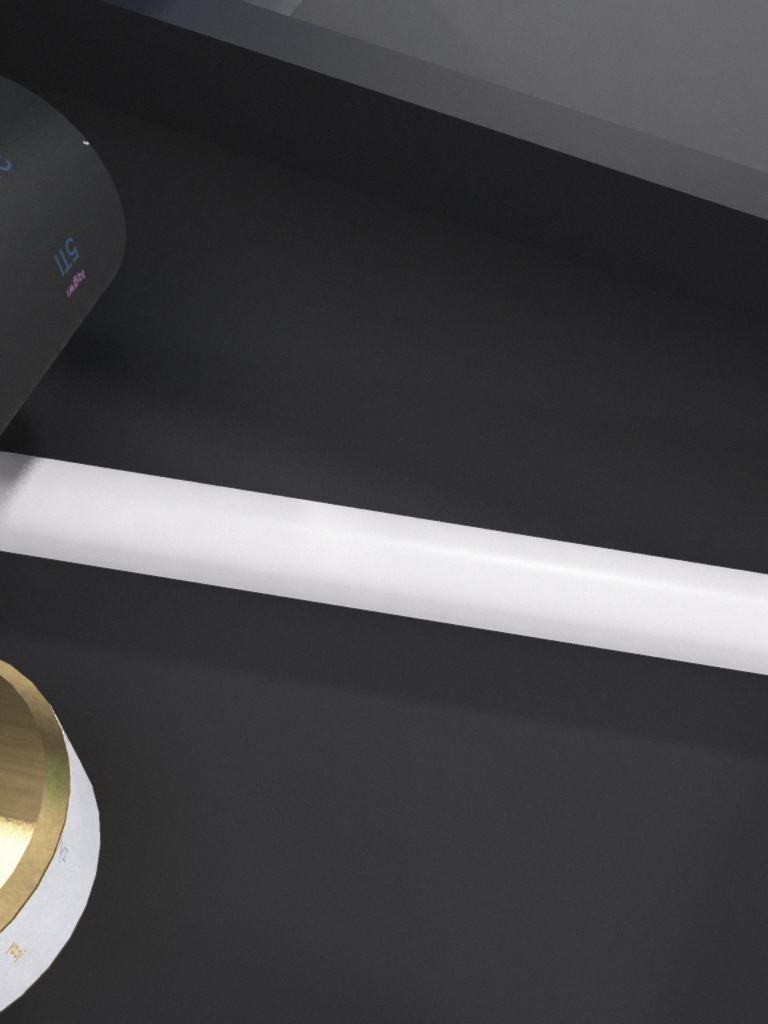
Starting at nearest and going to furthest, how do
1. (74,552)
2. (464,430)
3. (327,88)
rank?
(327,88) < (74,552) < (464,430)

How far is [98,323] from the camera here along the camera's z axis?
1.250ft

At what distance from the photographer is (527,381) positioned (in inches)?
14.94

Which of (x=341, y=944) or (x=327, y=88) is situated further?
(x=341, y=944)

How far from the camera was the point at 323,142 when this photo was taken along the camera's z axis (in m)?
0.357

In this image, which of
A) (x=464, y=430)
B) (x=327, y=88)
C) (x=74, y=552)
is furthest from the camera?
(x=464, y=430)

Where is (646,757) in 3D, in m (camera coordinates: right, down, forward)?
(0.068, 0.063, 0.369)

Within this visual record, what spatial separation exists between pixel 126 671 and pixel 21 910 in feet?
0.314

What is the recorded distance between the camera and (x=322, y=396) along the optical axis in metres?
0.379

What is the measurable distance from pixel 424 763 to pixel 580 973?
0.066m

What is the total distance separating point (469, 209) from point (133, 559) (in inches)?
4.88

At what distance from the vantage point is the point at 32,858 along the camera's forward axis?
28.7 centimetres

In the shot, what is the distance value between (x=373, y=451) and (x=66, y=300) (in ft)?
0.332

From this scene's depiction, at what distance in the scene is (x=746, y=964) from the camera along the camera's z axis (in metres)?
0.364

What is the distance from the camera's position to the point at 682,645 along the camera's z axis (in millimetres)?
351

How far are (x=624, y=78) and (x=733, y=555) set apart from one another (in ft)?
0.438

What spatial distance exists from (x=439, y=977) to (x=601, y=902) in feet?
0.149

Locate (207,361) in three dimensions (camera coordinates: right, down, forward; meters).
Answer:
(-0.047, -0.040, 0.380)

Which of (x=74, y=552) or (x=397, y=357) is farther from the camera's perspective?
(x=397, y=357)

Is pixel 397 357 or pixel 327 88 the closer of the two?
pixel 327 88

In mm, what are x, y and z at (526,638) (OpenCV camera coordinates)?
(37, 33, 372)

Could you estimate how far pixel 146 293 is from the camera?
382mm

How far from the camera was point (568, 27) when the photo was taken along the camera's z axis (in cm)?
39.3
